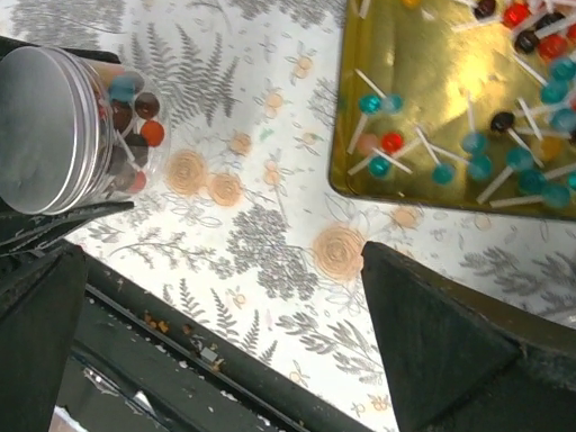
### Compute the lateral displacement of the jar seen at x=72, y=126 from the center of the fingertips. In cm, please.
6.7 centimeters left

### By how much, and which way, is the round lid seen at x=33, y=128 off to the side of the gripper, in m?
0.092 meters left

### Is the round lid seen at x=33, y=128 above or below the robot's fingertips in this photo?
above

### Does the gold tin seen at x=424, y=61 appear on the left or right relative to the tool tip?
right

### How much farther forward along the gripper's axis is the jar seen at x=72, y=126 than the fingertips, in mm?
79 millimeters

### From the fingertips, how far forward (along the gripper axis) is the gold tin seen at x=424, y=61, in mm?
198 millimeters

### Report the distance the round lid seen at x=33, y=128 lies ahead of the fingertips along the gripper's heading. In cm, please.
9.2 centimeters

